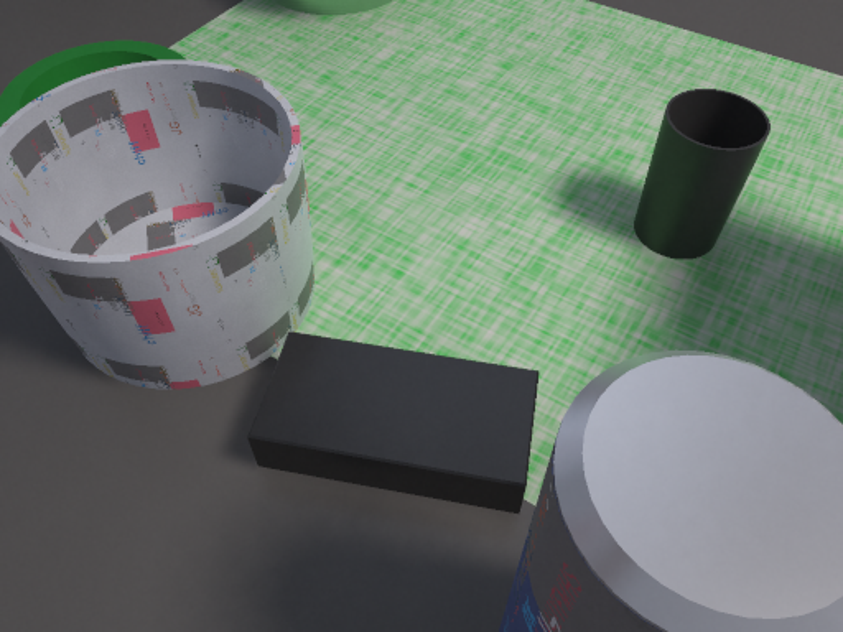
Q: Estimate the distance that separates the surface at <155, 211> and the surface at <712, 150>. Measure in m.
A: About 0.24 metres.
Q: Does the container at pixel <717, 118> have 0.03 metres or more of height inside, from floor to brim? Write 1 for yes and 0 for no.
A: 1
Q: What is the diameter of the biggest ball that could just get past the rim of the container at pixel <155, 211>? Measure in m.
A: About 0.11 metres.
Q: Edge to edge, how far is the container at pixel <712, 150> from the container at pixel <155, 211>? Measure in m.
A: About 0.14 metres.
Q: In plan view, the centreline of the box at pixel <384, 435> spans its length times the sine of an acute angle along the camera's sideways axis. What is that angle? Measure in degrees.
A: About 79 degrees.
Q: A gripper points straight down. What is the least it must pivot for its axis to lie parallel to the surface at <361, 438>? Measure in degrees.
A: About 90 degrees.
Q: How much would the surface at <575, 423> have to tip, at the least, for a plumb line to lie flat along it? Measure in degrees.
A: About 45 degrees.
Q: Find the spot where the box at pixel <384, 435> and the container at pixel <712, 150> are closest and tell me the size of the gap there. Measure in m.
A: About 0.10 metres.
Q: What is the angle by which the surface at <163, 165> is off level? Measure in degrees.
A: About 87 degrees.
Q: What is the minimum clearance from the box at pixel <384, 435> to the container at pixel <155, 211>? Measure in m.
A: About 0.01 metres.
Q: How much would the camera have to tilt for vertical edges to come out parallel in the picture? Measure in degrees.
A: About 51 degrees.
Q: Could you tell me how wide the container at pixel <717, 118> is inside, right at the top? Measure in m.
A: About 0.04 metres.
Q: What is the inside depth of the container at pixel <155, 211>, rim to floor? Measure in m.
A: About 0.07 metres.
